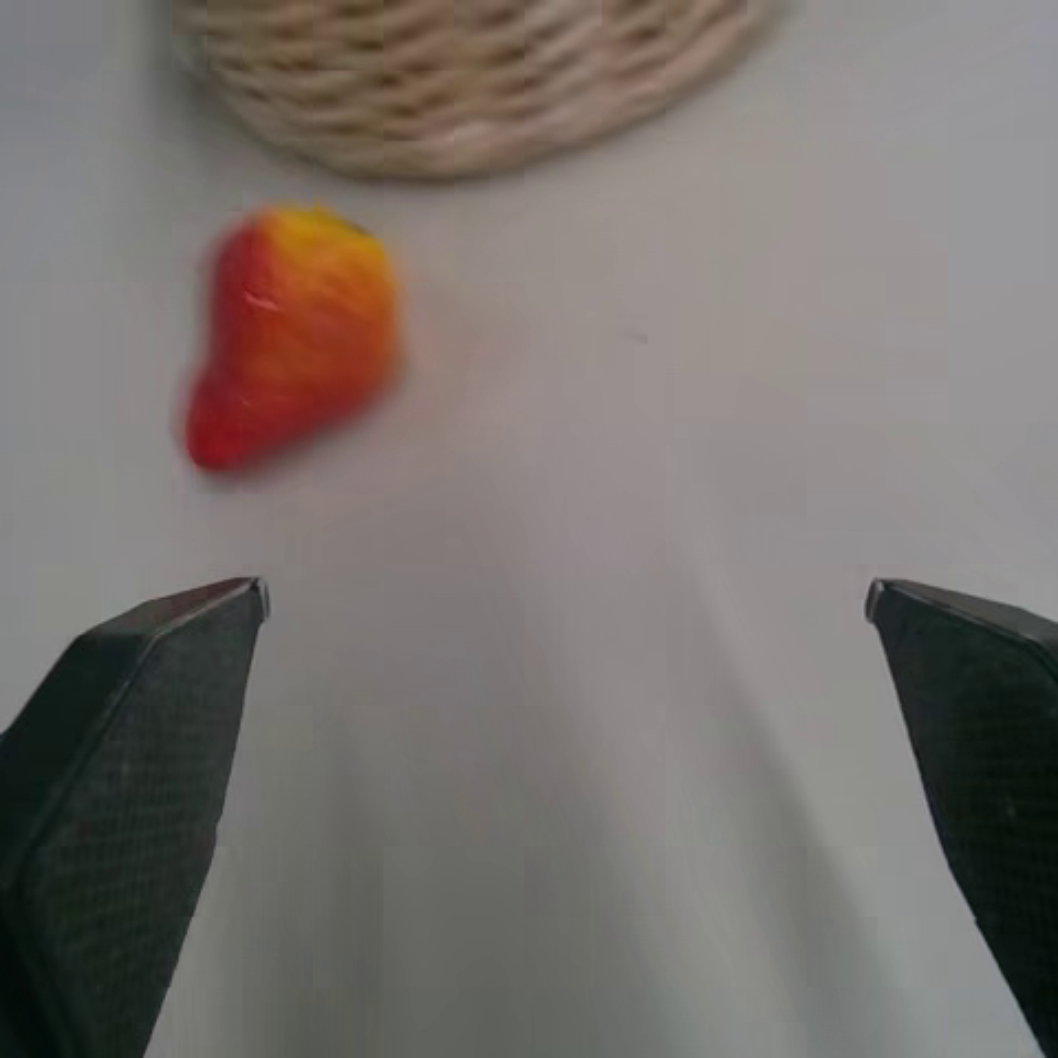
the red-and-yellow fruit located at [289, 331] depth (from camera): 19.6 cm
the red-and-yellow fruit located at [289, 331] real width: 4.5 cm
